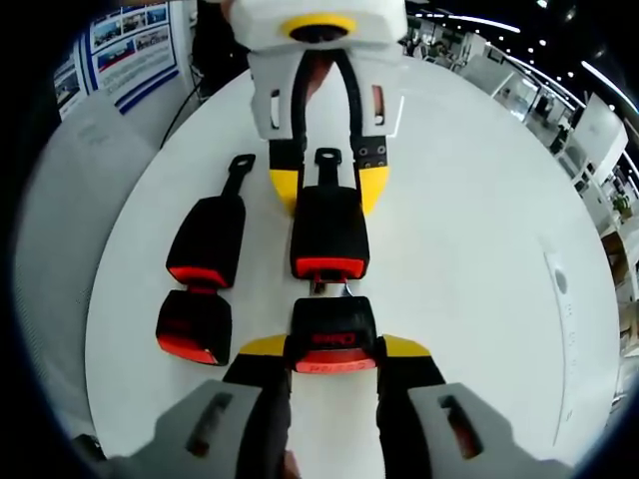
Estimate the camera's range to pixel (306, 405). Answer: 10.6 cm
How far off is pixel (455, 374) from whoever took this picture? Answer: 11.4 cm
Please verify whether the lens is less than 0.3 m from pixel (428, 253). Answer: Yep
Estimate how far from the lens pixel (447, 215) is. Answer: 18.8 cm
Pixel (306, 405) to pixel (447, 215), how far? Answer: 20.7 cm
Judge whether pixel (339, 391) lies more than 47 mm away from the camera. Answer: Yep
